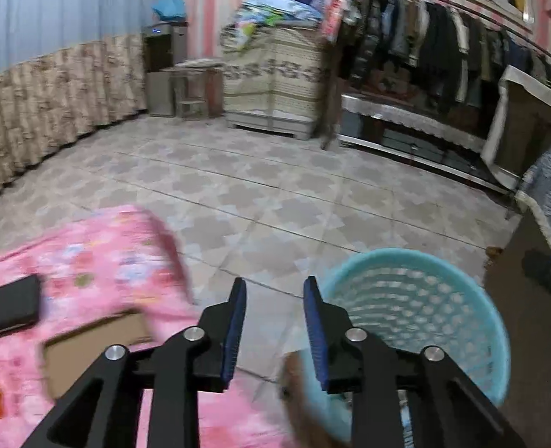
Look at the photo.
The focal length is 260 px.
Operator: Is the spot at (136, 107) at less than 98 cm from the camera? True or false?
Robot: false
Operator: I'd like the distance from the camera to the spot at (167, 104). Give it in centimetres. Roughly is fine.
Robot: 234 cm, roughly.
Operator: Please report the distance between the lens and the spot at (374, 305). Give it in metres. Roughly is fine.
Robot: 0.35 m or so.
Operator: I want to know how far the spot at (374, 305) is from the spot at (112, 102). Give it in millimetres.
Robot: Approximately 2859 mm.
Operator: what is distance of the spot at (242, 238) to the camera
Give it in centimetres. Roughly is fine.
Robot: 105 cm from the camera.
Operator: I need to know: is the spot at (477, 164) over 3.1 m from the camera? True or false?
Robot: false
